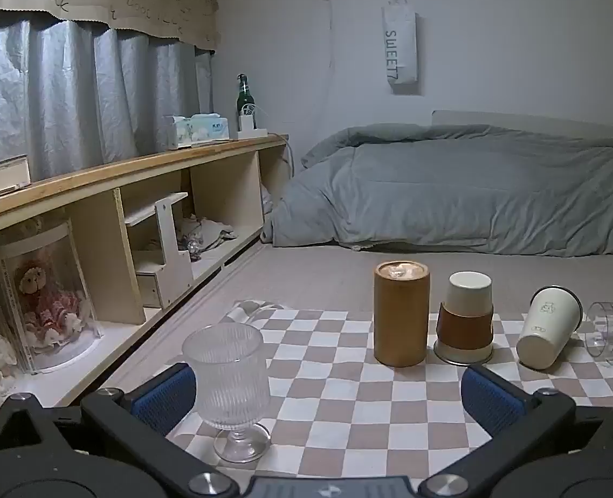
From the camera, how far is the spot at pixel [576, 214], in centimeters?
104.0 cm.
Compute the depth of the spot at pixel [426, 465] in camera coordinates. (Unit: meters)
0.321 m.
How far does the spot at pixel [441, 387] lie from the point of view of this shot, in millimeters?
435 mm.
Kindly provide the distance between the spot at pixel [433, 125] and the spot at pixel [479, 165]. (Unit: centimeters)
25.8 cm.
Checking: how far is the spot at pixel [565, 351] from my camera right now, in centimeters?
45.7 cm.
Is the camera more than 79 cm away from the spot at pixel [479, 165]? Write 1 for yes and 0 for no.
1
